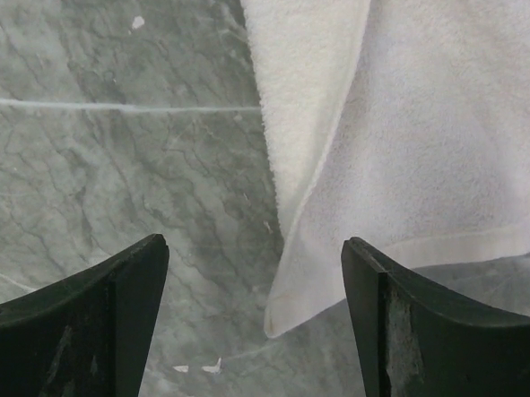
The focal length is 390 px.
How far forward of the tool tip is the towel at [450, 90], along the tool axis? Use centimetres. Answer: 7.8 centimetres
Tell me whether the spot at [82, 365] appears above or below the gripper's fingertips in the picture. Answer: Below
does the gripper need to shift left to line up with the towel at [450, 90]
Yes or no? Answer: No
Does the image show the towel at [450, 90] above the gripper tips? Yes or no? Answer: Yes
